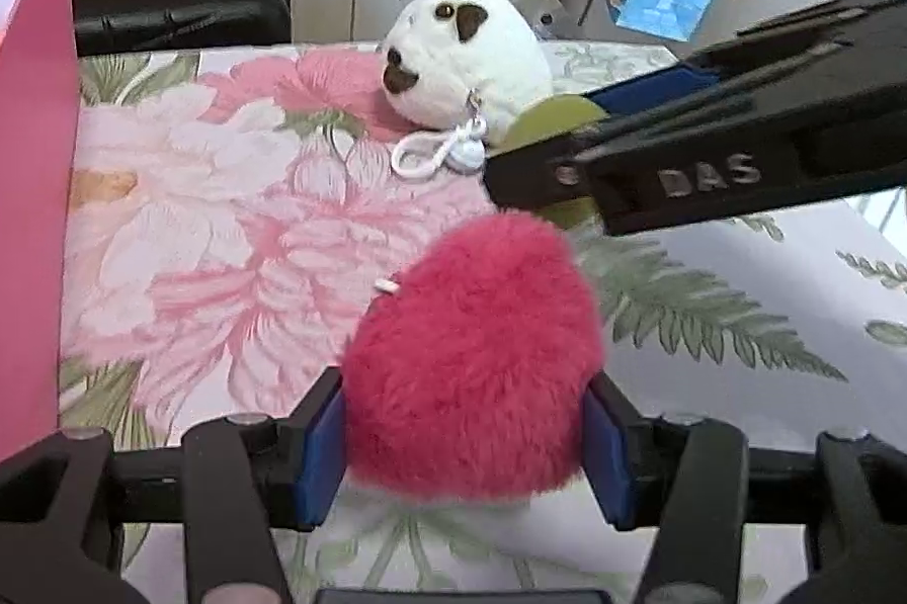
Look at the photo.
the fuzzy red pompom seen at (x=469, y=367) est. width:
4.9cm
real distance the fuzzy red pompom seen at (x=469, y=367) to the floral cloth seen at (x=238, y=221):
19.4cm
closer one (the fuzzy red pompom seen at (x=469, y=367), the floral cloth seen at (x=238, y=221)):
the fuzzy red pompom
